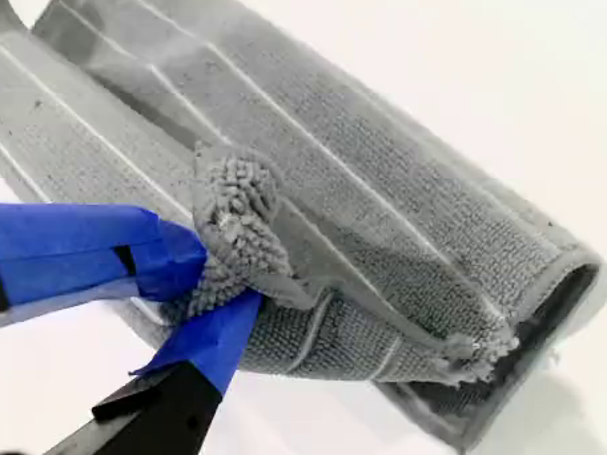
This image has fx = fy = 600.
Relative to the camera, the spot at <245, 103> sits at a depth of 20.8 cm.
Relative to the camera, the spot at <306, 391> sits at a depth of 23.0 cm.
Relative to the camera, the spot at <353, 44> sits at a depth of 23.0 cm.
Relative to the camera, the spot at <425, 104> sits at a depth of 21.0 cm.
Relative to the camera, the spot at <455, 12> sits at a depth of 20.5 cm.
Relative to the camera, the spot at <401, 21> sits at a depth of 21.8 cm.
